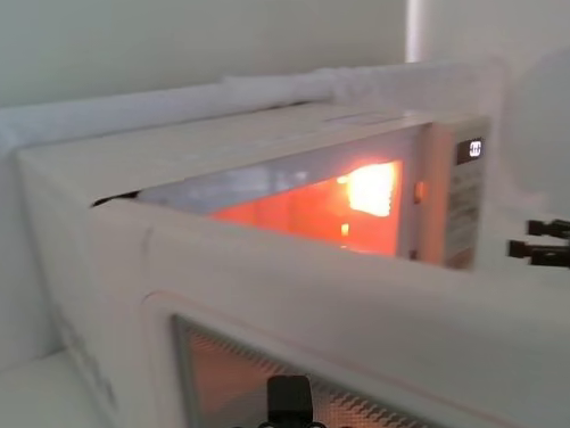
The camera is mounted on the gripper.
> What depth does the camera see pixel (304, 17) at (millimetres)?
approximately 874 mm
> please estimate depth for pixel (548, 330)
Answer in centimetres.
approximately 14.2 cm
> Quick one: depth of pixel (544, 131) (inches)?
approximately 41.6 in
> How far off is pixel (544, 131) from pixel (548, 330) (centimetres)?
approximately 106.9 cm
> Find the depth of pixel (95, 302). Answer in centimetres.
approximately 32.1 cm
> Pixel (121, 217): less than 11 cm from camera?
no
